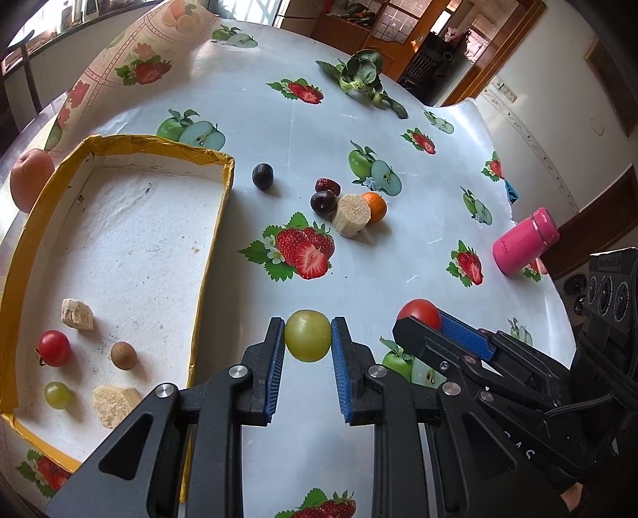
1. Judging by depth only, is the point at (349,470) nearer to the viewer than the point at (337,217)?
yes
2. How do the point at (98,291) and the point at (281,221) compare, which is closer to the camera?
the point at (98,291)
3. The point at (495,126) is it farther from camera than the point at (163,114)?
yes
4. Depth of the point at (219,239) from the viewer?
about 22 cm
